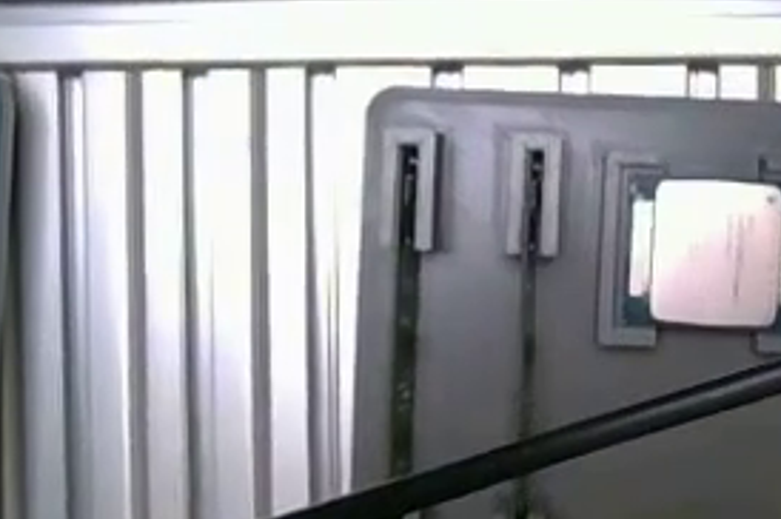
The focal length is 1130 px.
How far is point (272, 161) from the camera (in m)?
0.354
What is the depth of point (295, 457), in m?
0.356
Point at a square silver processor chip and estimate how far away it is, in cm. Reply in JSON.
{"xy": [719, 229], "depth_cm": 32.7}
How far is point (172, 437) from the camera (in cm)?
35.8
